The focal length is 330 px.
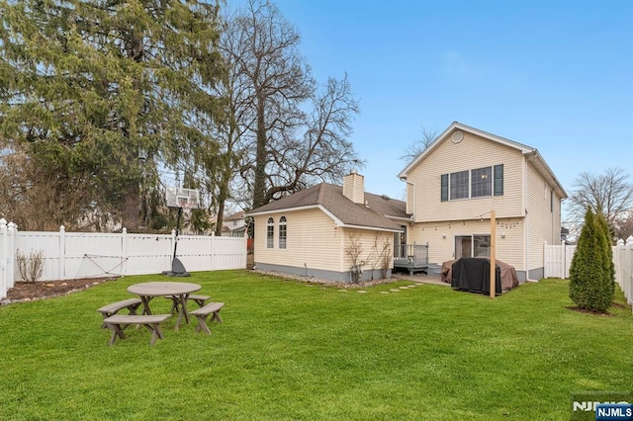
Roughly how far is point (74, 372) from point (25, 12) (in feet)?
54.3

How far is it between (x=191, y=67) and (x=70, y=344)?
15.2 meters

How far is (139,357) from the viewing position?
4289 millimetres

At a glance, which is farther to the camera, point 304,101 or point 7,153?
point 304,101

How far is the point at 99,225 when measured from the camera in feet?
49.0

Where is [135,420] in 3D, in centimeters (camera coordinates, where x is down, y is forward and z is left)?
(178, 278, 154)

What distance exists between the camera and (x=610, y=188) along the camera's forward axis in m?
31.4

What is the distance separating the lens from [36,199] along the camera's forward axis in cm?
1227

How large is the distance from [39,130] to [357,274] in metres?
13.9

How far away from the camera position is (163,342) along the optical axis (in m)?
4.89

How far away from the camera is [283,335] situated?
539cm

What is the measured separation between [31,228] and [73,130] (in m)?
4.29

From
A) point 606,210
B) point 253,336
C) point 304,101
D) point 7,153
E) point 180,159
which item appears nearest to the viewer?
point 253,336

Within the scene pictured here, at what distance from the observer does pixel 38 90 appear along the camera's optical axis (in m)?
12.8

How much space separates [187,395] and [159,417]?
418 millimetres

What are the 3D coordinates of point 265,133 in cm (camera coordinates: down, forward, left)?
(-489, 2094, 325)

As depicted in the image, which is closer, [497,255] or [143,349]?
[143,349]

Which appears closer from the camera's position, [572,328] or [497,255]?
[572,328]

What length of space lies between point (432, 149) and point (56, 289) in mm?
15253

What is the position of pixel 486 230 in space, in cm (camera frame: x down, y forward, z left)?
(85, 1373, -710)

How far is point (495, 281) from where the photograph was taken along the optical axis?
990 centimetres

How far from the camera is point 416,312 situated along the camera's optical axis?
7.26 meters

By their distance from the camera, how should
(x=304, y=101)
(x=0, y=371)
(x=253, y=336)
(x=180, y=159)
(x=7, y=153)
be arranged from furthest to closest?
1. (x=304, y=101)
2. (x=180, y=159)
3. (x=7, y=153)
4. (x=253, y=336)
5. (x=0, y=371)
